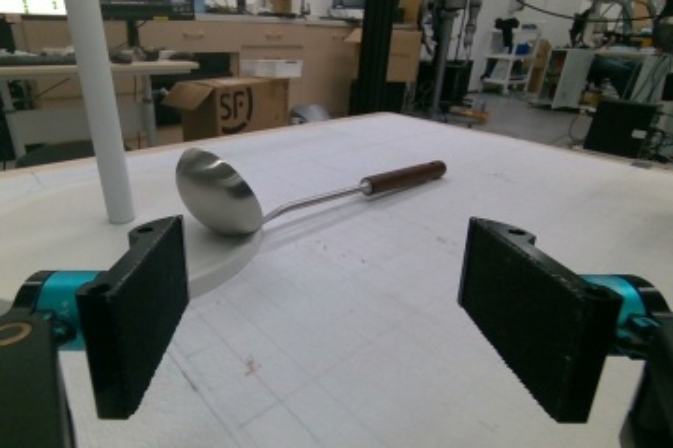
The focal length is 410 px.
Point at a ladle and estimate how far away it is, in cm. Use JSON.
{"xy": [215, 191], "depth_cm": 25.2}
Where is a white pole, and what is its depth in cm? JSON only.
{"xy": [113, 180], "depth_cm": 28.5}
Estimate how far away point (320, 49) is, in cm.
320.9
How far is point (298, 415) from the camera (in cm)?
17.0
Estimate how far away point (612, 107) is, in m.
2.546
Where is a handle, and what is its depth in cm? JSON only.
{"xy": [402, 178], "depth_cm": 39.4}
